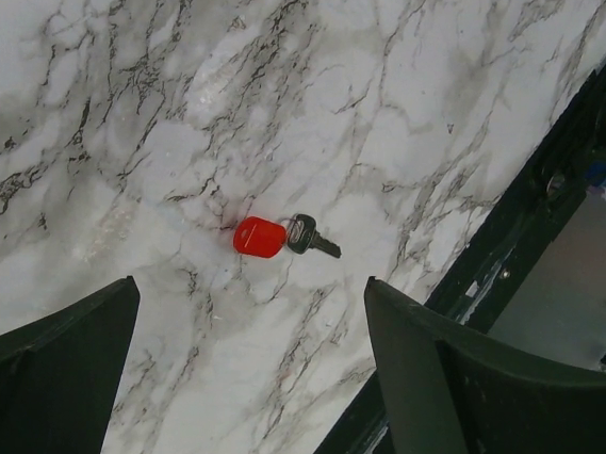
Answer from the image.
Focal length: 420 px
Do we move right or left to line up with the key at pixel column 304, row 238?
Right.
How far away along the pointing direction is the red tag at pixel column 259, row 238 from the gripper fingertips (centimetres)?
7 centimetres.
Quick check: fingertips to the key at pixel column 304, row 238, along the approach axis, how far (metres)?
0.09 metres.
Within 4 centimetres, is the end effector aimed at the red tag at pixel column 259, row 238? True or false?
False.
